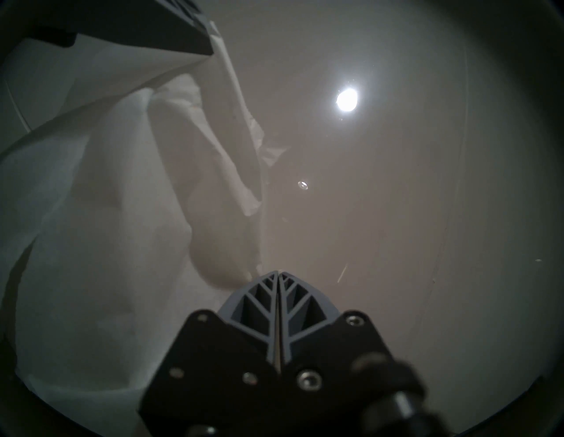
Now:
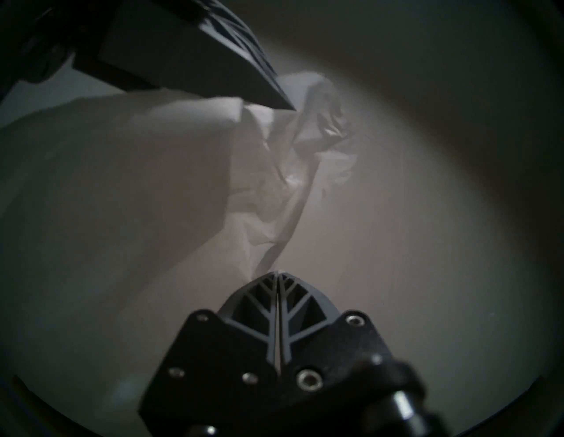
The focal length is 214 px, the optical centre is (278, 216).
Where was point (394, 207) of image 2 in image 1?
[463, 79]
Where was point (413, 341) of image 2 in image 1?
[484, 156]
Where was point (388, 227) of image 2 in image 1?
[459, 88]
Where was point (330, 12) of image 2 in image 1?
out of view
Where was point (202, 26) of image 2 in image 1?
out of view
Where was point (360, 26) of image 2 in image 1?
out of view
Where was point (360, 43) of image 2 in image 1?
out of view
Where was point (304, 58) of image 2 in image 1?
out of view
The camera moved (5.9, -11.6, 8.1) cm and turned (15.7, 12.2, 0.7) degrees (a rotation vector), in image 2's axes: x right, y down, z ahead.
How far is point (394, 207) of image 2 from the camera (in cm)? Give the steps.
Same point in image 1: (463, 79)
Lens distortion: too large to triangulate
Depth ≈ 27.9 cm
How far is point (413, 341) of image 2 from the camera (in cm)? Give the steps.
Same point in image 1: (484, 156)
Lens distortion: too large to triangulate
Depth ≈ 16.6 cm
